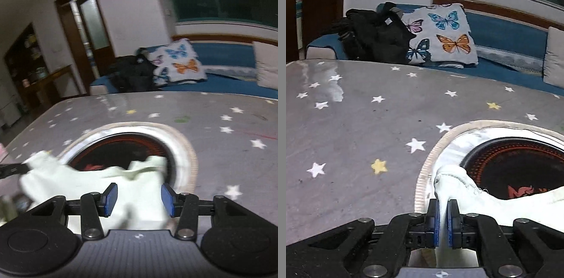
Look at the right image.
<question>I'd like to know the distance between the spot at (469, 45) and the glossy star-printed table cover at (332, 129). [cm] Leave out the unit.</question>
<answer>141.1</answer>
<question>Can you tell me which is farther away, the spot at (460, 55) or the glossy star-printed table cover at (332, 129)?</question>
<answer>spot at (460, 55)</answer>
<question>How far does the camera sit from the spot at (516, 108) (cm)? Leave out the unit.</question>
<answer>42.0</answer>
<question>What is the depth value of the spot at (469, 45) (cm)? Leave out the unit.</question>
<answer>149.9</answer>
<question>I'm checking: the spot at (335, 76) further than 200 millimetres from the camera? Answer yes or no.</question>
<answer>yes</answer>
